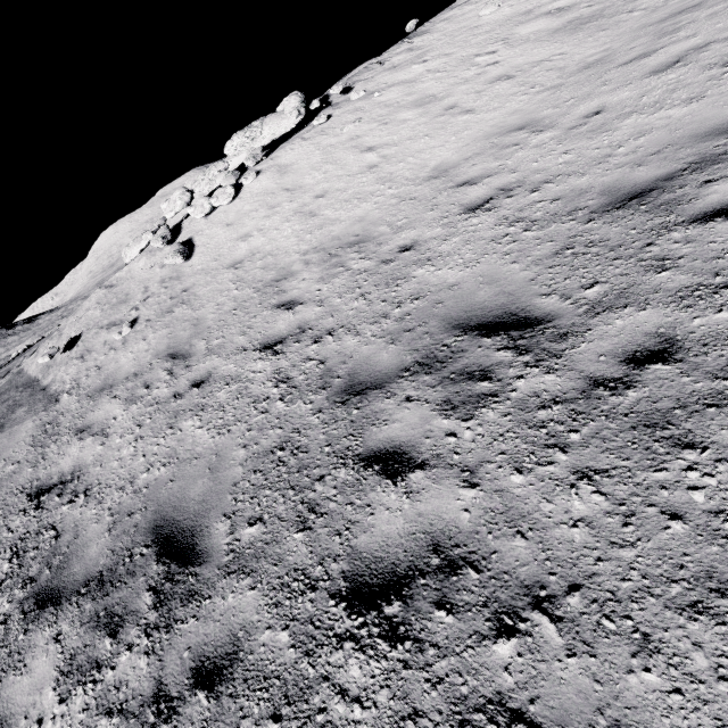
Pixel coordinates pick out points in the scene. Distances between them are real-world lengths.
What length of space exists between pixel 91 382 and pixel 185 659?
669cm

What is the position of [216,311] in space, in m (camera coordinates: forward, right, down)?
(7.63, -3.09, -1.11)

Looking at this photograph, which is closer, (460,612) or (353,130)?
(460,612)

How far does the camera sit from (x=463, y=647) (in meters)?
2.12

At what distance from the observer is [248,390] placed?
5.28 m

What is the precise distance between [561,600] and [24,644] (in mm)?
5010

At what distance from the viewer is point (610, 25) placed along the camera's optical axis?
342 inches

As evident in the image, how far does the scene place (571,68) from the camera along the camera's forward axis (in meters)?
8.26

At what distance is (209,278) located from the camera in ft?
29.6

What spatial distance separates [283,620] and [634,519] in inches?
97.4

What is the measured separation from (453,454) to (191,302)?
7492 millimetres

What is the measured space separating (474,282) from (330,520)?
3.42 m

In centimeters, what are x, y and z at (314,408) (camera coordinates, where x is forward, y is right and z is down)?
(439, -60, 54)

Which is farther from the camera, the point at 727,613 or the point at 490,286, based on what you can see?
the point at 490,286

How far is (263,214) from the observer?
9.90 metres

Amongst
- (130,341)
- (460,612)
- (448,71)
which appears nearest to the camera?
(460,612)

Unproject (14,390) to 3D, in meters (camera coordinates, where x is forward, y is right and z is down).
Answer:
(9.92, -9.53, 0.73)

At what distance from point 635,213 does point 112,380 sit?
8.98m

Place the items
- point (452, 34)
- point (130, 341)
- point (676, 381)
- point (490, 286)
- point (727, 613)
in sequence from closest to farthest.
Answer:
point (727, 613)
point (676, 381)
point (490, 286)
point (130, 341)
point (452, 34)

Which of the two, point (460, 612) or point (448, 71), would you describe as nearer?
point (460, 612)

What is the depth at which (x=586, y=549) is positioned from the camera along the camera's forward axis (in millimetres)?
2207

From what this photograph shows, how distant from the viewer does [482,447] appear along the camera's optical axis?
302 cm

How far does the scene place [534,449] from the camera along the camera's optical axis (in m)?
2.81
